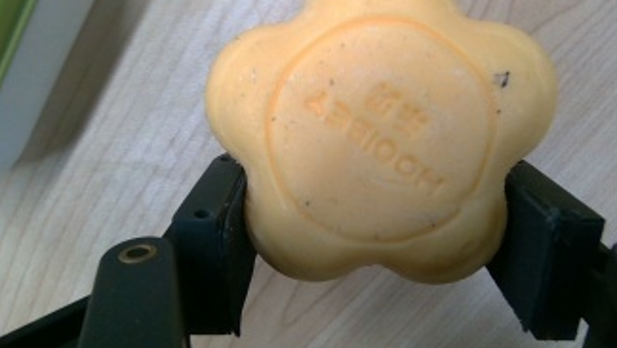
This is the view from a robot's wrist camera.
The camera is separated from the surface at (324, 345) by 14 cm.
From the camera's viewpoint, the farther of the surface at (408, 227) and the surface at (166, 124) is the surface at (166, 124).
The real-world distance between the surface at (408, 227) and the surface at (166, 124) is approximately 9 cm.
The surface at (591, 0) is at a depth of 11 cm.
